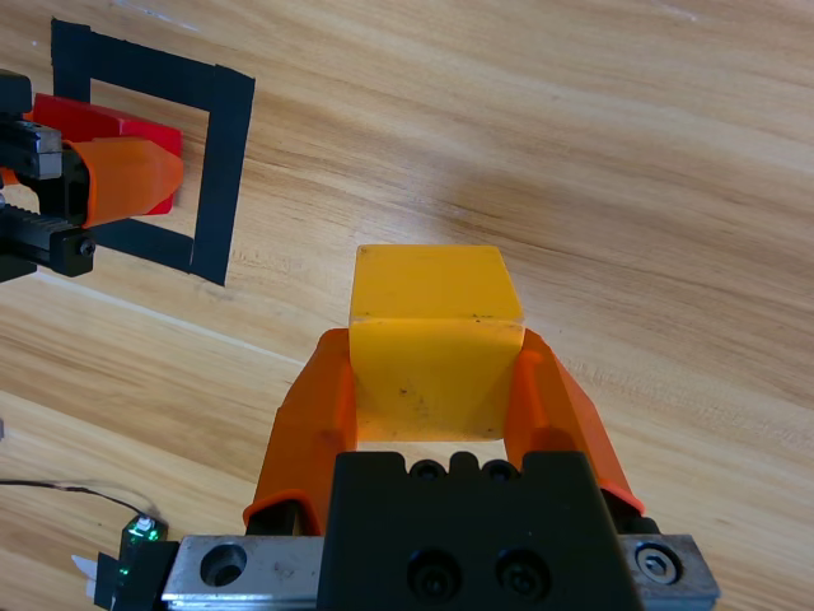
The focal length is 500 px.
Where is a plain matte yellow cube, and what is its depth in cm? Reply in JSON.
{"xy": [436, 312], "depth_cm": 11.9}
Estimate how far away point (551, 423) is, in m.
0.101
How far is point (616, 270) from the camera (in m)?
0.221
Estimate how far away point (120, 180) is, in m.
0.182
